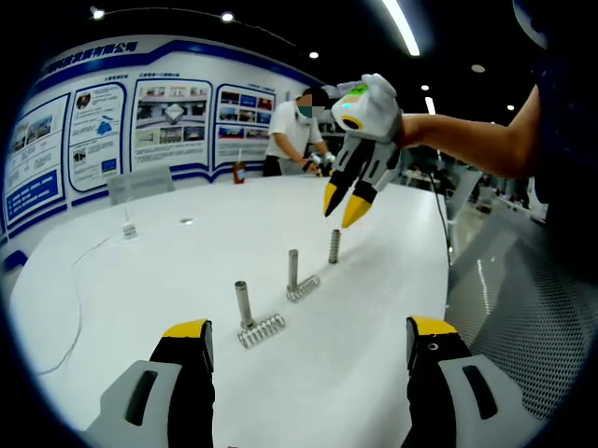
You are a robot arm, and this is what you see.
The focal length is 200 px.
How much distance separates the camera from the spot at (x=307, y=334) in m?

Somewhere near 0.188 m.

Could you work out the distance between the spot at (x=282, y=239) and the spot at (x=272, y=104) in m?

My estimate is 2.817 m.

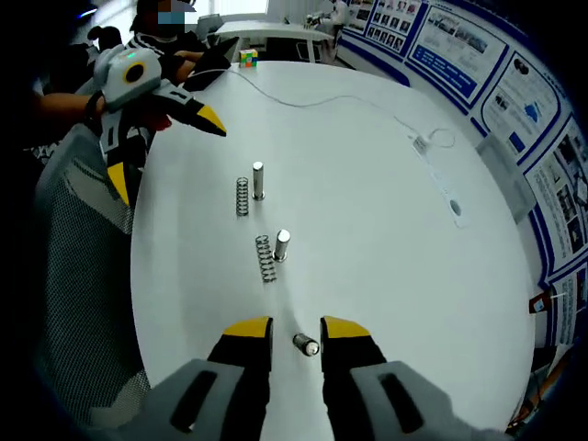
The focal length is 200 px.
How much distance separates the camera from the spot at (x=331, y=206) in m?

Somewhere near 0.263 m.

Could you work out the distance between the spot at (x=257, y=260) and the spot at (x=283, y=216) in m?

My estimate is 0.065 m.

